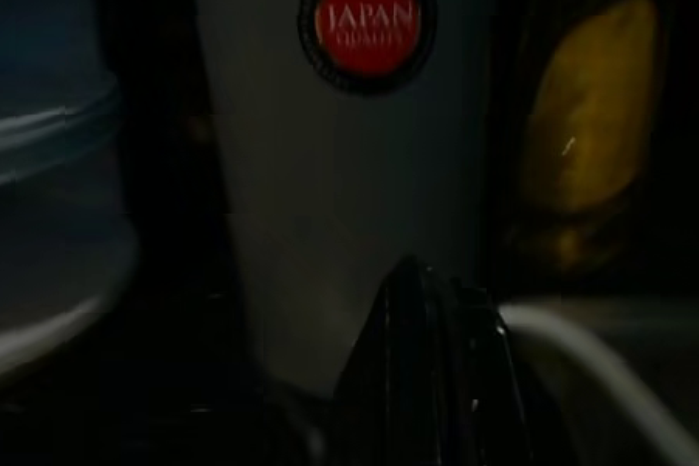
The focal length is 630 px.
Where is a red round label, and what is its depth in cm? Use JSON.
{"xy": [368, 14], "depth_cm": 21.0}
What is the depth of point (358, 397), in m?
0.082
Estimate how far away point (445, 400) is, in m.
0.075
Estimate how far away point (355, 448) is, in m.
0.074
